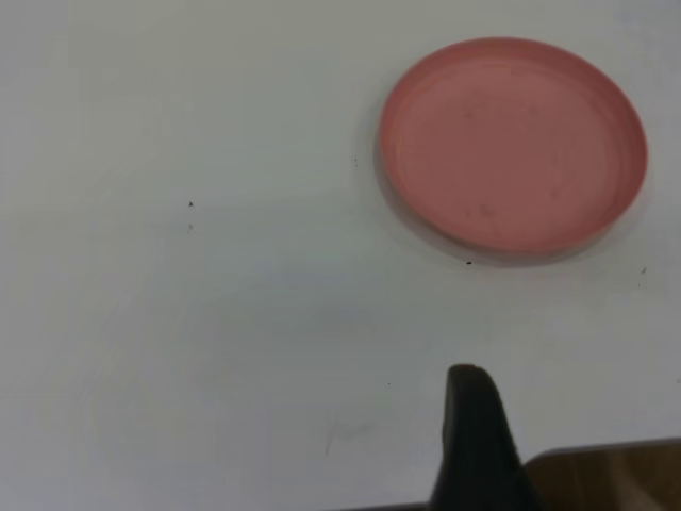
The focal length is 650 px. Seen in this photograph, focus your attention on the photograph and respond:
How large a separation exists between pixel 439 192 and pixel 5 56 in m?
0.388

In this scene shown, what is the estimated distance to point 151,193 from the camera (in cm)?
50.1

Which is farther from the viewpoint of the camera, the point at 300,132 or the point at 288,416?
the point at 300,132

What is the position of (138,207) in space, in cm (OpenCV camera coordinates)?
(-15.8, -4.3, 49.6)

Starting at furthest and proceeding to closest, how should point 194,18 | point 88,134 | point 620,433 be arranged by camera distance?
point 194,18 > point 88,134 > point 620,433

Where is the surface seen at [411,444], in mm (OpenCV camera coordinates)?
(40, 115, 415)

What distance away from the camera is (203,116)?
53.3cm

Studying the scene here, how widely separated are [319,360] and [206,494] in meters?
0.108

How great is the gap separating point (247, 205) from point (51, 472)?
8.74 inches

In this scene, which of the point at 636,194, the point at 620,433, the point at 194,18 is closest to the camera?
the point at 620,433

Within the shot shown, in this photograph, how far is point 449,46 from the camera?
542 mm

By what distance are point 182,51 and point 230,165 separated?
0.128m

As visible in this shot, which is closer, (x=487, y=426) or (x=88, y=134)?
(x=487, y=426)

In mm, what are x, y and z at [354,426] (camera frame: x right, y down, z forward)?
(4, 105, 421)

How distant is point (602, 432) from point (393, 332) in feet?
0.483

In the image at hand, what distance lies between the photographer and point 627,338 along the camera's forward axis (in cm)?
44.7

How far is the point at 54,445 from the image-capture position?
0.417 metres

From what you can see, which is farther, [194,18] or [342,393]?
[194,18]

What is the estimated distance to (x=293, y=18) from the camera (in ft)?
1.907

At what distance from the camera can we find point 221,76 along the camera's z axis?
55.2cm

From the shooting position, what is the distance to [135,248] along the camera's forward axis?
1.574ft

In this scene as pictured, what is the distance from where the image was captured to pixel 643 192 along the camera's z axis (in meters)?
0.499

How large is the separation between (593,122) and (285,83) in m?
0.252
